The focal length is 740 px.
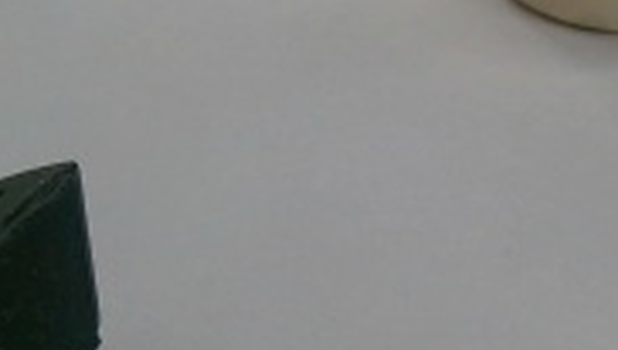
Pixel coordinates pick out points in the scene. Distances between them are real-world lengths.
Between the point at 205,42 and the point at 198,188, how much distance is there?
0.109m

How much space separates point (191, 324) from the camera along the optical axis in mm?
191

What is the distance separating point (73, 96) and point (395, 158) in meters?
0.121

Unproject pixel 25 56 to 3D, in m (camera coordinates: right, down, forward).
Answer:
(-0.112, -0.047, 0.305)

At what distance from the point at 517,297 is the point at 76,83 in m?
0.183

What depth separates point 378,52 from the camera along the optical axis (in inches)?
13.06

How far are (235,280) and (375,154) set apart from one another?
7.9cm

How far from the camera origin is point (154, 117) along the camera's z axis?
10.74 inches

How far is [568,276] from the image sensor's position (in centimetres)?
21.3

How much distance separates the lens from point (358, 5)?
14.78 inches

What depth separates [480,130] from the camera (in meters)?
0.280

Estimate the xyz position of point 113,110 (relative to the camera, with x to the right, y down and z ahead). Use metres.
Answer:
(-0.070, -0.023, 0.275)

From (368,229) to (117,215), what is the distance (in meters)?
0.075

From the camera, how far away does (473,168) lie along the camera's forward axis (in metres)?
0.258

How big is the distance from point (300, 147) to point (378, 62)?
3.15 inches

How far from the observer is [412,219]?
9.15 inches

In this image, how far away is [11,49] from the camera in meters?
0.308

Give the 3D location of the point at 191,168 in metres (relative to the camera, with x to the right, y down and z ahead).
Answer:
(-0.038, -0.002, 0.248)
